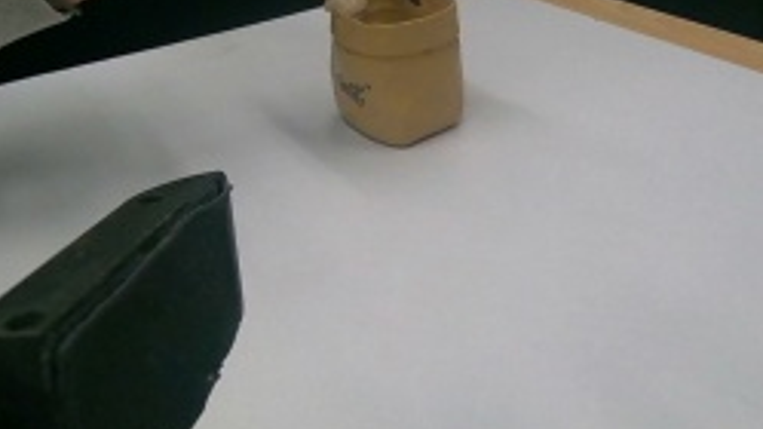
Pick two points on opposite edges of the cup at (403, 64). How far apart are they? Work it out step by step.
Physical size ≈ 7.5 cm
Edges: (332, 64), (461, 64)
Apparent size = 461 − 332 = 129 px
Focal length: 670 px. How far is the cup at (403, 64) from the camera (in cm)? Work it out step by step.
Depth = focal length × physical size ÷ apparent size = 670 × 7.5 ÷ 129 = 39.0 cm
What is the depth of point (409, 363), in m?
0.253
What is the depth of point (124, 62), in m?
0.517
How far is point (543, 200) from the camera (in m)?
0.344
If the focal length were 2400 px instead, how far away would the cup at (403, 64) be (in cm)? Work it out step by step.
Depth = focal length × physical size ÷ apparent size = 2400 × 7.5 ÷ 129 = 139.5 cm
